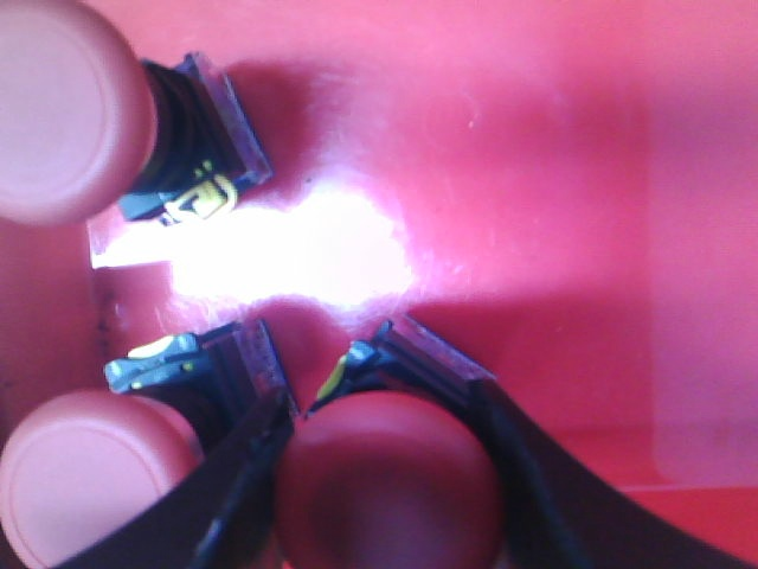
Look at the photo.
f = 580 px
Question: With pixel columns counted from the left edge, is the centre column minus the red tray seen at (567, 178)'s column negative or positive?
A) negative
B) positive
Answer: A

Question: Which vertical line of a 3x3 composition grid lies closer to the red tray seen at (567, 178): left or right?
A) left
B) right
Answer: B

